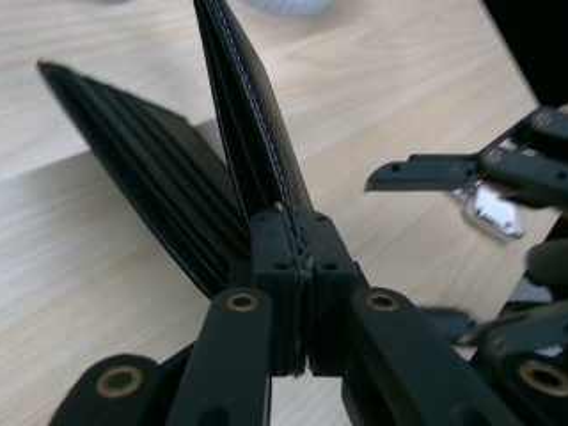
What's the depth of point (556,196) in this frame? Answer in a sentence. Seen from the camera, point (556,196) lies at a depth of 0.174 m.
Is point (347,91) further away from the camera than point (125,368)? yes
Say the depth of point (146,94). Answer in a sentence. The scene depth at point (146,94) is 0.206 m.
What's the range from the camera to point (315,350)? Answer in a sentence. The estimated depth of point (315,350) from the camera is 0.082 m.
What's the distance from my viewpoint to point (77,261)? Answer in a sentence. The range from the camera to point (77,261) is 0.166 m.
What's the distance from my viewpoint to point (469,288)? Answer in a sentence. From the viewpoint of this photo, point (469,288) is 0.324 m away.
